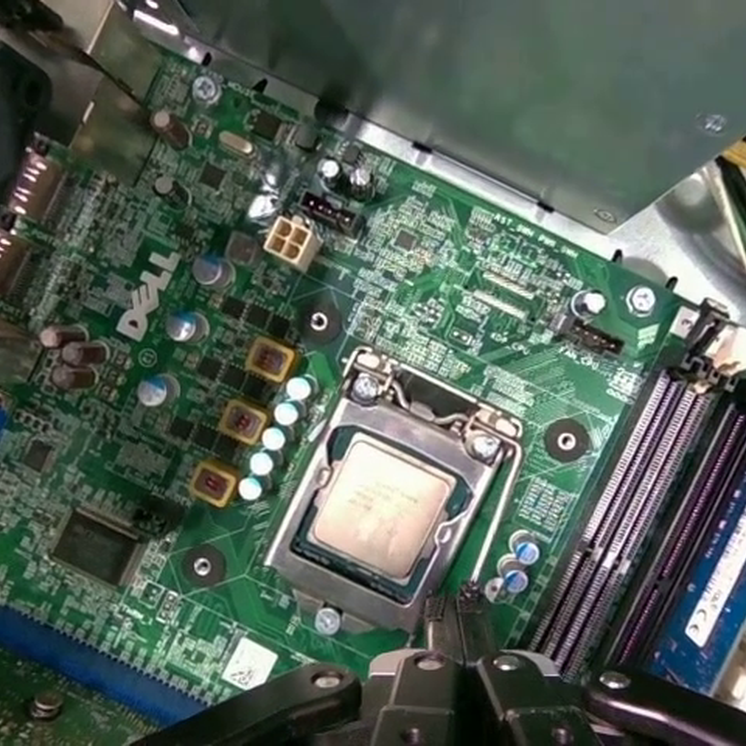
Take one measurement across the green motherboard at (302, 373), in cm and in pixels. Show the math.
Actual size ≈ 15.9 cm
Edges: (158, 678), (403, 163)
Size in the image = √((403 − 158)² + (678 − 163)²) = 570 px
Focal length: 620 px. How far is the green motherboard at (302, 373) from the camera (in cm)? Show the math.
Depth = focal length × actual size ÷ size in the image = 620 × 15.9 ÷ 570 = 17.3 cm
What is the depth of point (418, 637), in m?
0.168
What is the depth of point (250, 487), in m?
0.162
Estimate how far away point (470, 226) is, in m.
0.170
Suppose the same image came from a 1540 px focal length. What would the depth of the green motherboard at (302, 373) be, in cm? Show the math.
Depth = focal length × actual size ÷ size in the image = 1540 × 15.9 ÷ 570 = 43.0 cm
